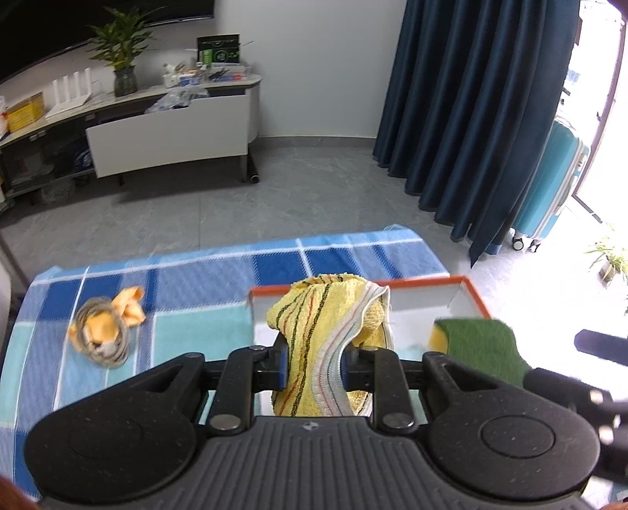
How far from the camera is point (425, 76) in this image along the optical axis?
102.6 centimetres

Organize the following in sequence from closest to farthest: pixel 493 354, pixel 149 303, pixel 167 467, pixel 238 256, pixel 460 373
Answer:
pixel 167 467
pixel 460 373
pixel 493 354
pixel 149 303
pixel 238 256

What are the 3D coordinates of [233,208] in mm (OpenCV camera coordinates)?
(-306, -227, 1085)

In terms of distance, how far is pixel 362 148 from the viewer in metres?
1.647

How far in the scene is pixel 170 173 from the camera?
1.231 m

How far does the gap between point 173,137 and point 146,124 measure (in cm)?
11.6

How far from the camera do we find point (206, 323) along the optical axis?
274 mm

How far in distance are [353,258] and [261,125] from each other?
1.318m

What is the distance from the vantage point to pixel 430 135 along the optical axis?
3.564ft

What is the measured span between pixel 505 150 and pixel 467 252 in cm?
43.2

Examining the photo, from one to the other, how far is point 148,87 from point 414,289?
1.274 meters

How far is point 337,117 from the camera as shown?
147.5 centimetres

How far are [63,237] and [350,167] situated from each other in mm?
1406

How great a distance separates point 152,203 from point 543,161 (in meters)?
1.621

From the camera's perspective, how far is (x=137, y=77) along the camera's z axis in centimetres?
91.3

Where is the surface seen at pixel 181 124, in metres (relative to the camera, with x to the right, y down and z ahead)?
(-0.452, -0.493, 0.849)

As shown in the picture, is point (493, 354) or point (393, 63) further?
point (393, 63)

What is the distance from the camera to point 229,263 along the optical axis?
13.23 inches

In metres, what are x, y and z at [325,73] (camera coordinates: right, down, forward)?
(0.064, -0.996, 1.260)

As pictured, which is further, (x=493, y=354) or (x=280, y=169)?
(x=280, y=169)

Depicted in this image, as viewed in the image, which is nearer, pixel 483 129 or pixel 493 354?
pixel 493 354

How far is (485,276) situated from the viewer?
96.3 centimetres

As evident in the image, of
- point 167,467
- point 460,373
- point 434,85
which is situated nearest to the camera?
point 167,467
